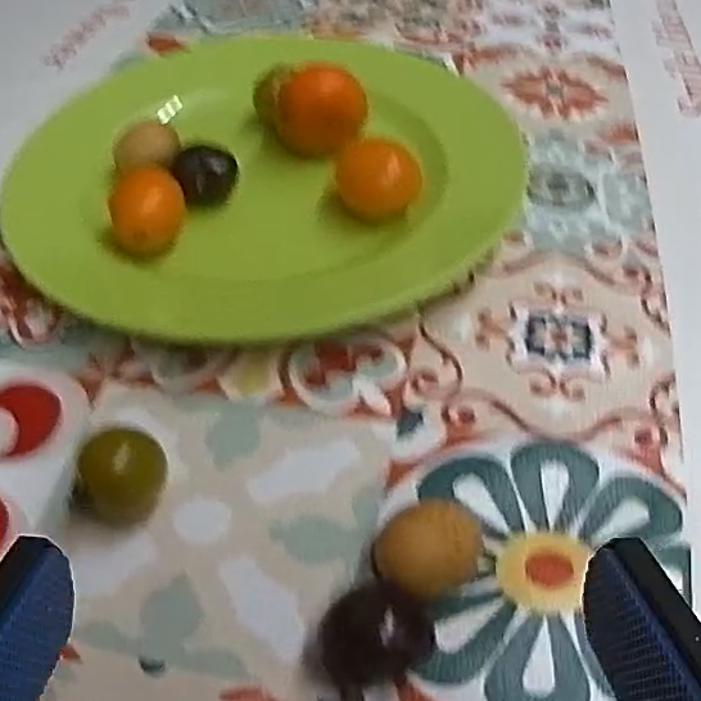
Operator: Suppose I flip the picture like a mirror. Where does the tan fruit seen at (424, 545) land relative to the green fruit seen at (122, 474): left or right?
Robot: left
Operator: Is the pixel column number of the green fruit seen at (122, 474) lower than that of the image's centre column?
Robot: yes
